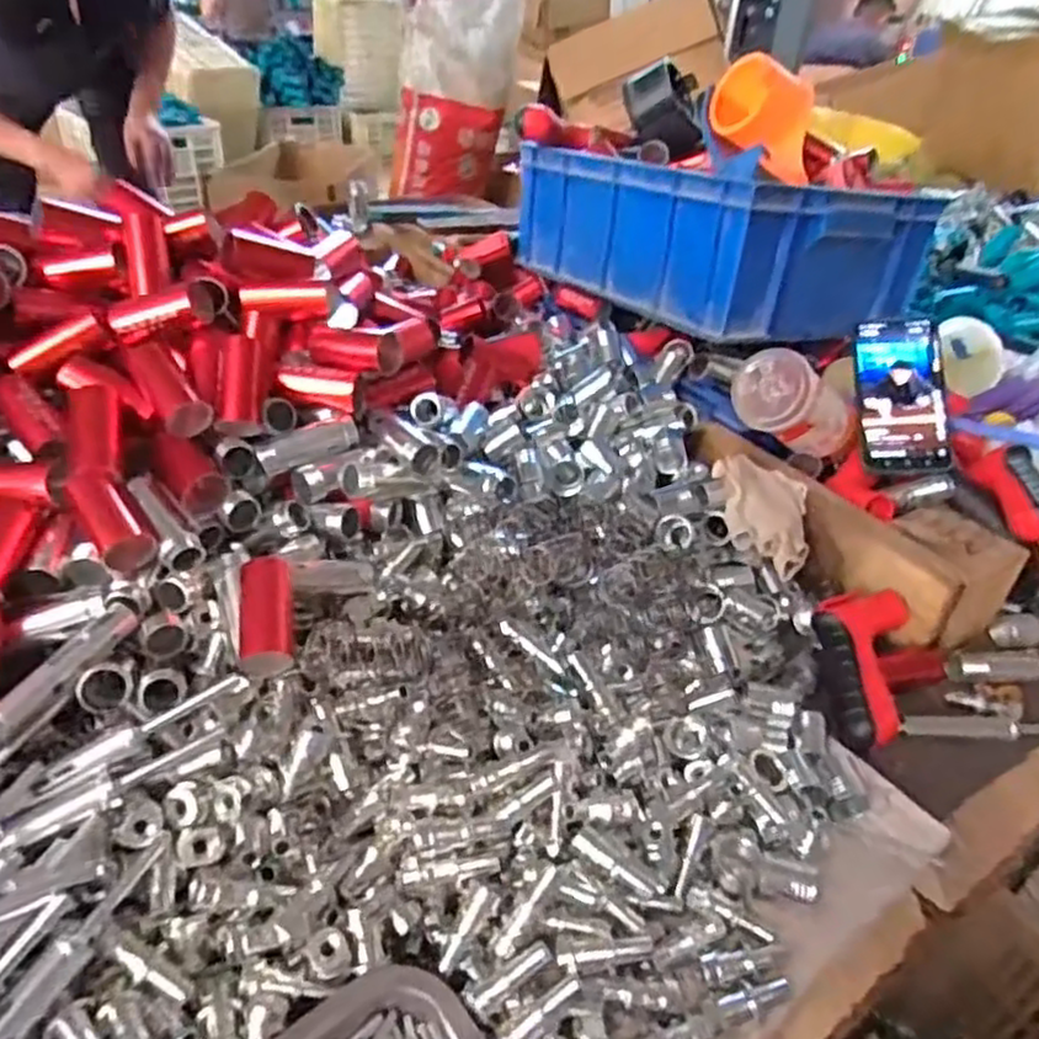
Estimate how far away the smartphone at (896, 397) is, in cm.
73.4
